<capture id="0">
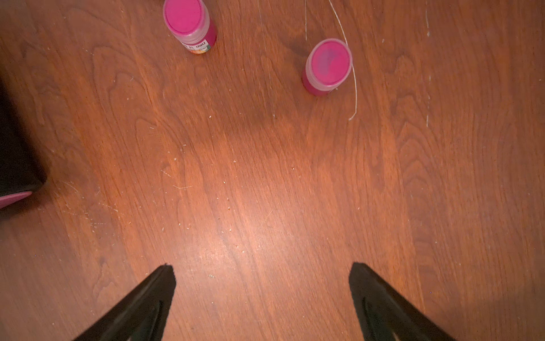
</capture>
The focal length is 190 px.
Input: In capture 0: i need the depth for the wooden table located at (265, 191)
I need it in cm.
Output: 19.7 cm
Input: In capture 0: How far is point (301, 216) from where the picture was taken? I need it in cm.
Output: 19.9 cm
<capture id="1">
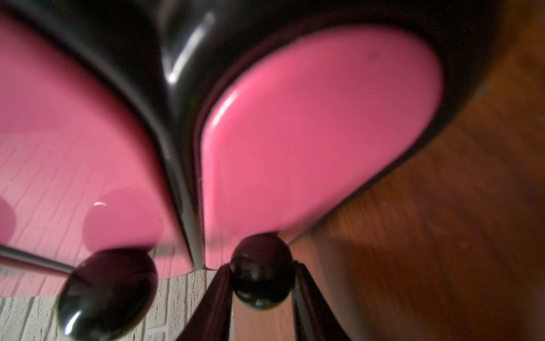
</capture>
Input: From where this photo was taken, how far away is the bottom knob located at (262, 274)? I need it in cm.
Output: 7.7 cm
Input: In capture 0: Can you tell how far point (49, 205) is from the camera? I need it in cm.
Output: 20.9 cm
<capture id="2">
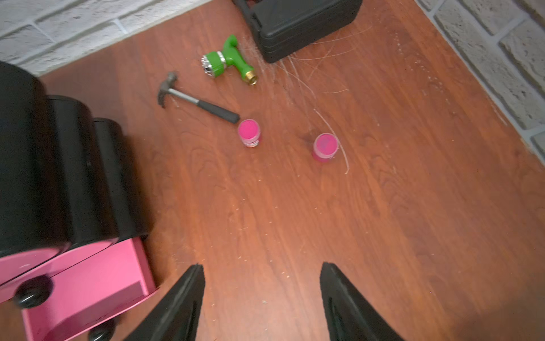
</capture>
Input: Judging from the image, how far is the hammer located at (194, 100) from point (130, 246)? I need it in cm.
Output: 24.5 cm
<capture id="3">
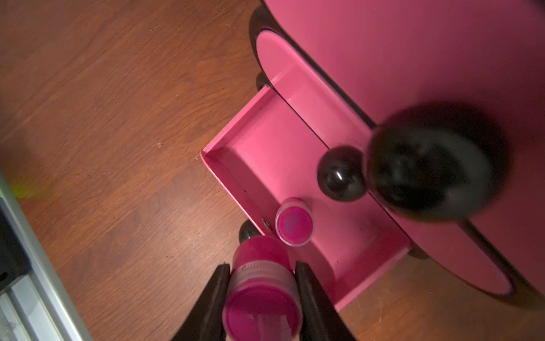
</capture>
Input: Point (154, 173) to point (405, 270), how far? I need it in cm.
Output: 27.7 cm
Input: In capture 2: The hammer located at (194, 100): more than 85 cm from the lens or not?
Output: no
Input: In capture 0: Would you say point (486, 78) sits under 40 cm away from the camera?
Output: yes
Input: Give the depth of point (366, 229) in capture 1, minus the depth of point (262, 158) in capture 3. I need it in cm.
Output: -12.5 cm
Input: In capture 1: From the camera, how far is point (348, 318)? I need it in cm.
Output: 8.0 cm
